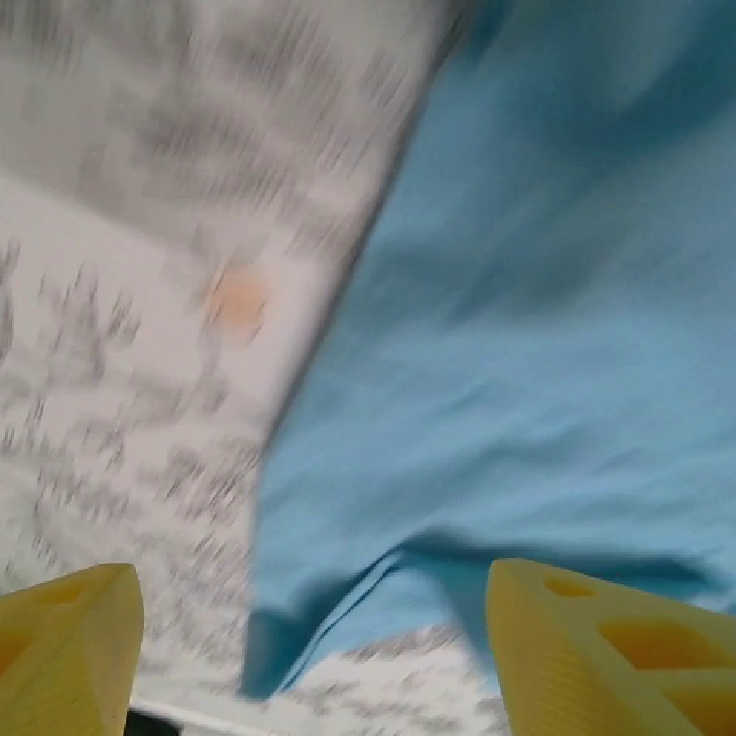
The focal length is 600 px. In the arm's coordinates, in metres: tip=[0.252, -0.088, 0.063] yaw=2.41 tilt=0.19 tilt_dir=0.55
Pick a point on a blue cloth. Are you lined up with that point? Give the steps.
Blue cloth: at (548, 376)
Going straight down, the gripper lands at: (323, 382)
Error right in the image ≈ 0.048 m
Error up in the image ≈ 0.004 m
Image right, in the arm's axes = (cos(yaw), sin(yaw)) = (cos(2.41), sin(2.41)) = (-0.744, 0.668)
Image up, in the arm's axes = (-sin(yaw), cos(yaw)) = (-0.668, -0.744)
Move = error right * image right + error up * image up = 0.048 * (-0.744, 0.668) + 0.004 * (-0.668, -0.744) = (-0.038, 0.029) m
Goal = tip + move = (0.252, -0.088) + (-0.038, 0.029) = (0.214, -0.059) m
Length of the move = sqrt((-0.038)^2 + 0.029^2) = 0.048 m
Lined up (within 0.02 m)? 0.048 >= 0.02, so no
